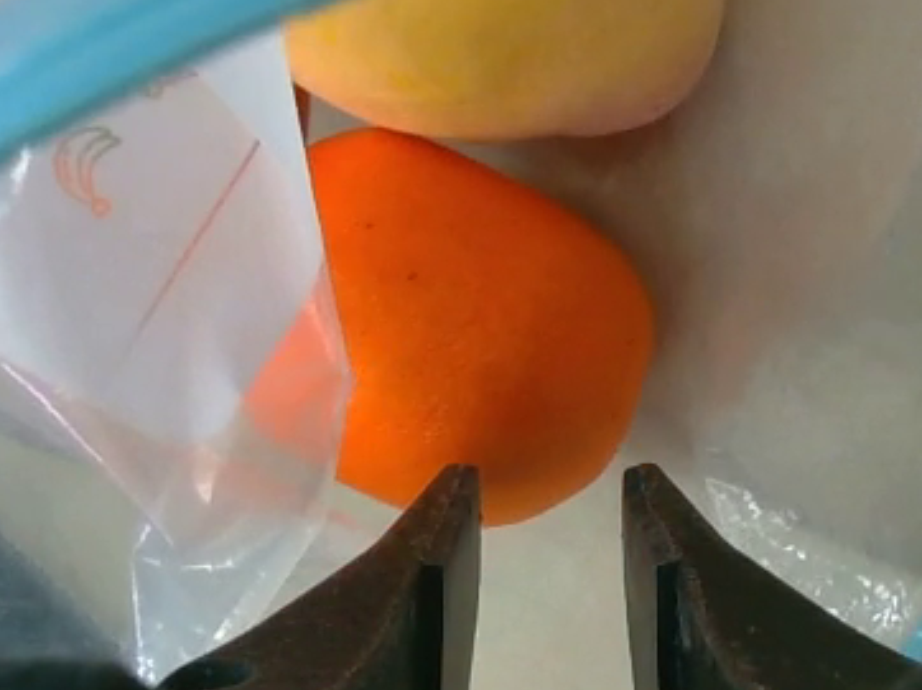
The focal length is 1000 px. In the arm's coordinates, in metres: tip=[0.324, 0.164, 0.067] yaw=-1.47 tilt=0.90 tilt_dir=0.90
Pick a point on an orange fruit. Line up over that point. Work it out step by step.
Orange fruit: at (497, 322)
Going straight down, the gripper lands at: (747, 390)
Error right in the image: about -0.018 m
Error up in the image: about 0.020 m
Image right, in the arm's axes = (cos(yaw), sin(yaw)) = (cos(-1.47), sin(-1.47)) = (0.101, -0.995)
Image up, in the arm's axes = (-sin(yaw), cos(yaw)) = (0.995, 0.101)
Move = error right * image right + error up * image up = -0.018 * (0.101, -0.995) + 0.020 * (0.995, 0.101) = (0.018, 0.020) m
Target = tip + move = (0.324, 0.164) + (0.018, 0.020) = (0.342, 0.184) m
Length of the move = sqrt(0.018^2 + 0.020^2) = 0.027 m
Lined up already (within 0.02 m)? 0.027 >= 0.02, so no
